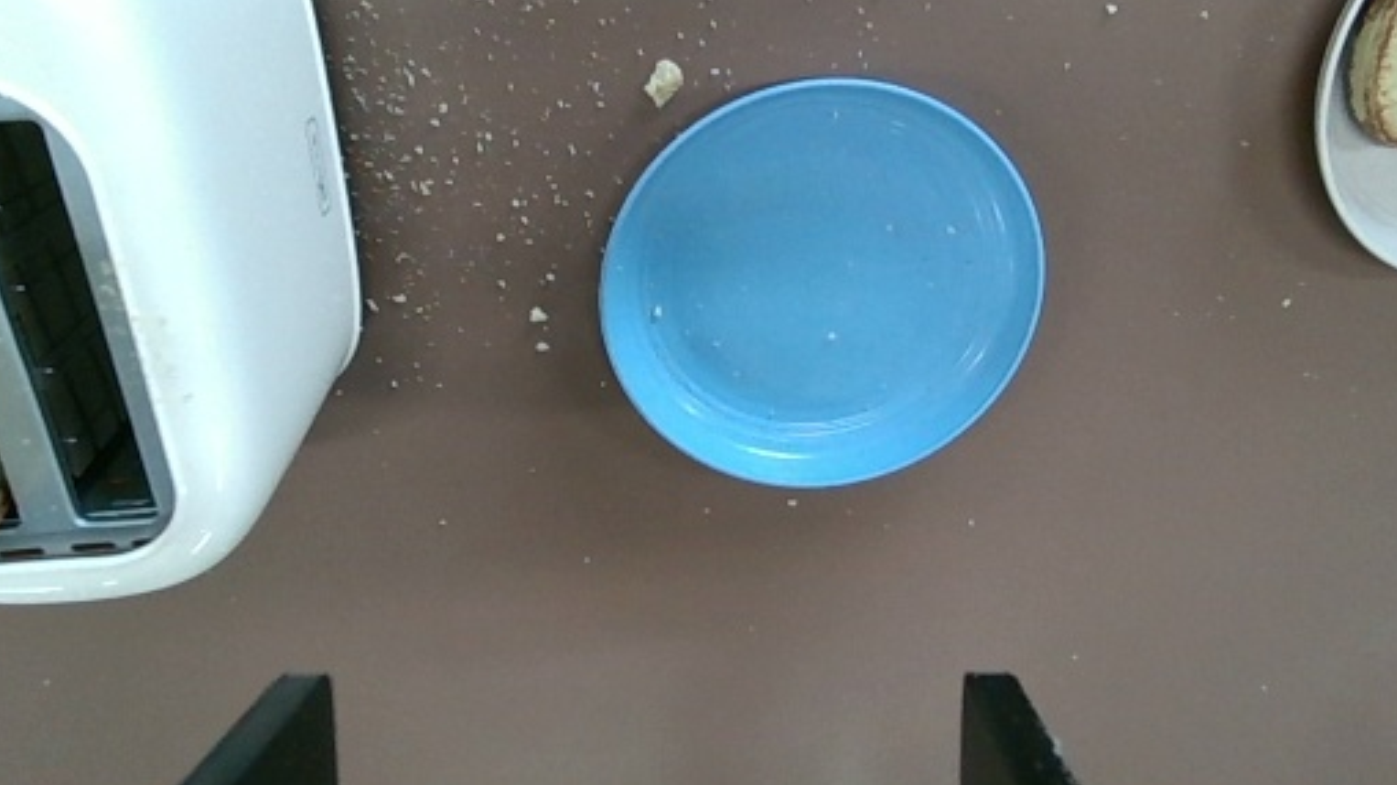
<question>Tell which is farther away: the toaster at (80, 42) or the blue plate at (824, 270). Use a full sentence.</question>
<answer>Of the toaster at (80, 42) and the blue plate at (824, 270), the one with the larger depth is the blue plate.</answer>
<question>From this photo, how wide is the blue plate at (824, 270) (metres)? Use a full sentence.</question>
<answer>The real width of the blue plate at (824, 270) is roughly 0.195 metres.</answer>
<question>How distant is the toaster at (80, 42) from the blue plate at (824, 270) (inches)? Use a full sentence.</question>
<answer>A straight line from the blue plate at (824, 270) to the toaster at (80, 42) would be 12.0 inches long.</answer>
